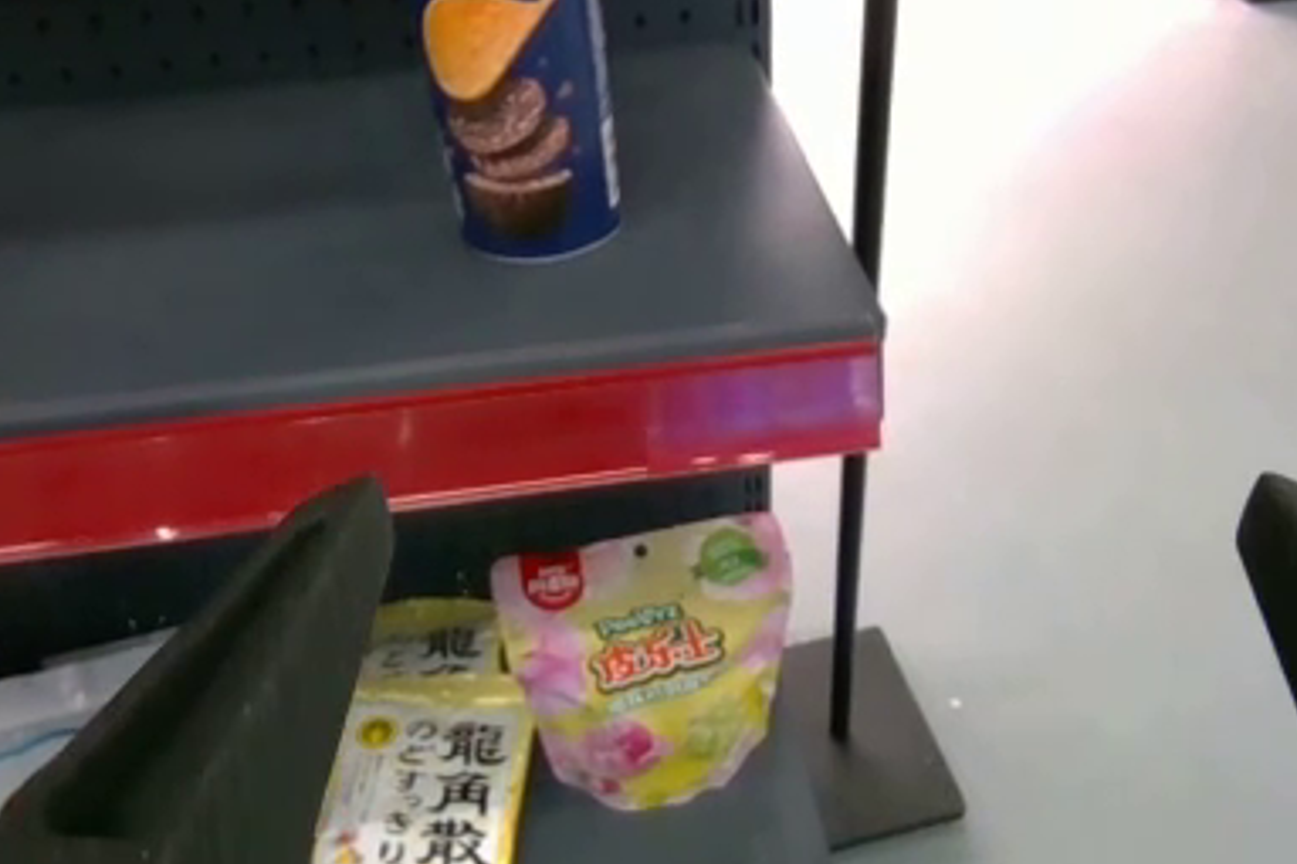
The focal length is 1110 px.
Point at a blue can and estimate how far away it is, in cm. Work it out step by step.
Pixel: (519, 96)
Edges: (433, 107), (608, 83)
Size in pixels = √((608 − 433)² + (107 − 83)²) = 177 px
Real size ≈ 6.5 cm
Depth = focal length × real size / size in pixels = 1110 × 6.5 / 177 = 40.8 cm
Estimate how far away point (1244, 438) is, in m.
1.866
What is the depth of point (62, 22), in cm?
54.8
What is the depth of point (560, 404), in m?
0.395
